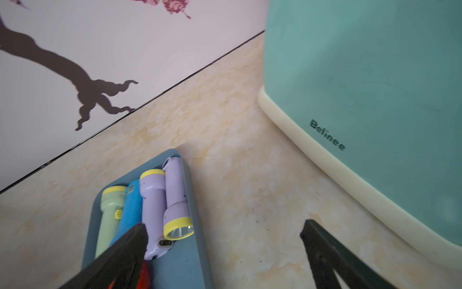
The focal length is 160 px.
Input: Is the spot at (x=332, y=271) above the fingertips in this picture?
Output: no
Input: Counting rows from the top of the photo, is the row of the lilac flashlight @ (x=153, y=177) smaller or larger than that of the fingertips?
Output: smaller
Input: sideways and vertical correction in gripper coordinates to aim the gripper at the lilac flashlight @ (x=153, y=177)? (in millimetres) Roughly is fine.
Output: left by 126 millimetres, then down by 88 millimetres
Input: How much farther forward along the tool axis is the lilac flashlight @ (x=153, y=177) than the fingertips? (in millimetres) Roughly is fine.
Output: 158 millimetres
